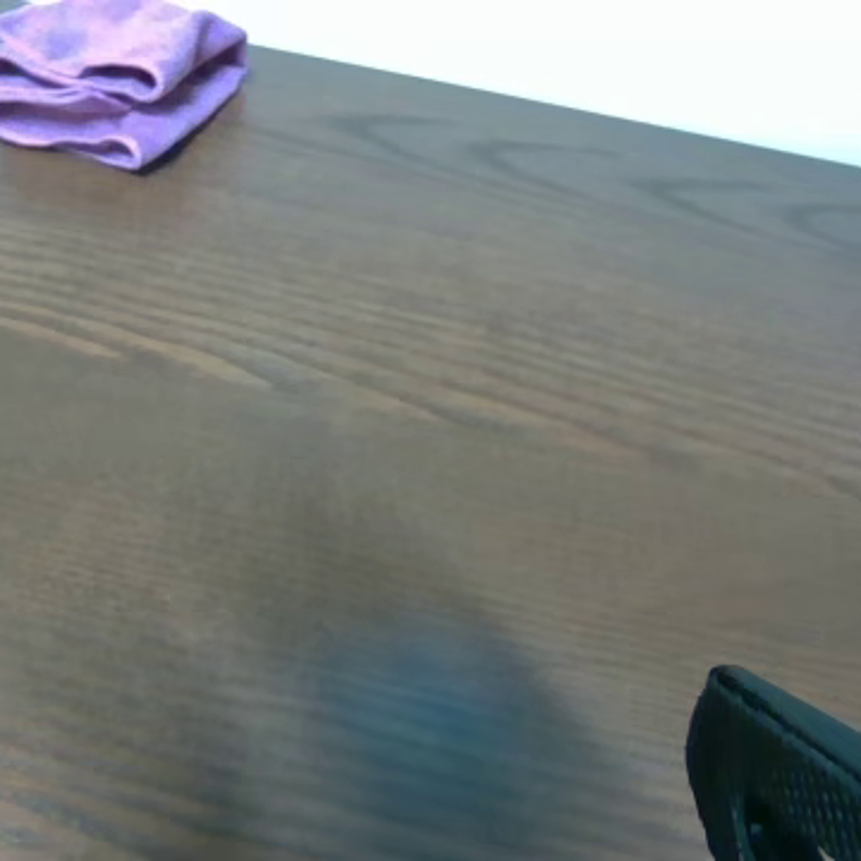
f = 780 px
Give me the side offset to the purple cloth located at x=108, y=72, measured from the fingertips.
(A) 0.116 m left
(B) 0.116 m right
A

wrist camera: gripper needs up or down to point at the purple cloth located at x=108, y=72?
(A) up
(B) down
A

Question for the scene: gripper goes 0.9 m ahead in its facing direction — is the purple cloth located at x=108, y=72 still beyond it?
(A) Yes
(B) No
B

